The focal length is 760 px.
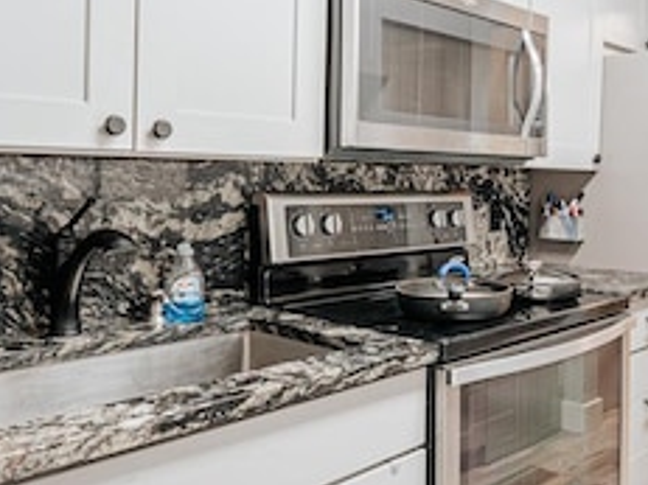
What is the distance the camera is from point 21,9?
4.50 feet

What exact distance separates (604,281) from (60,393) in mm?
1543

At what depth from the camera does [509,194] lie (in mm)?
2758

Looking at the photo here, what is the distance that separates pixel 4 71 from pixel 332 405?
77 cm

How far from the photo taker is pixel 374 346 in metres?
1.50

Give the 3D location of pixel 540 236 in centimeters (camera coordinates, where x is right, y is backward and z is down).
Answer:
(84, -281, -2)

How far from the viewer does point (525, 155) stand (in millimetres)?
2180

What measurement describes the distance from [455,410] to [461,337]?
0.15 metres

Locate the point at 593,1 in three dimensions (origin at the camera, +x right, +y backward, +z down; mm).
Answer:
(957, -2508, -858)

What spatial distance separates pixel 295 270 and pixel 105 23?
816 millimetres

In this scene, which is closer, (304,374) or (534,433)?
(304,374)

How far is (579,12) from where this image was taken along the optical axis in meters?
2.45

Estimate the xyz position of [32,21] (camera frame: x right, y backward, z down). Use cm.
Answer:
(-47, -139, -38)

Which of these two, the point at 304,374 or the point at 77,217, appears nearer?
the point at 304,374

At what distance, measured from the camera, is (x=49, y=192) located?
1.73 metres

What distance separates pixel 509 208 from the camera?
2760 mm

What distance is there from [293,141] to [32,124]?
0.53m

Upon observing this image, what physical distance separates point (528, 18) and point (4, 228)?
1467mm

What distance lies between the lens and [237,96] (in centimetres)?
163

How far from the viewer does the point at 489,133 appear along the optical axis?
2082 mm

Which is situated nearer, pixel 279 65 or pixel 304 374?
pixel 304 374
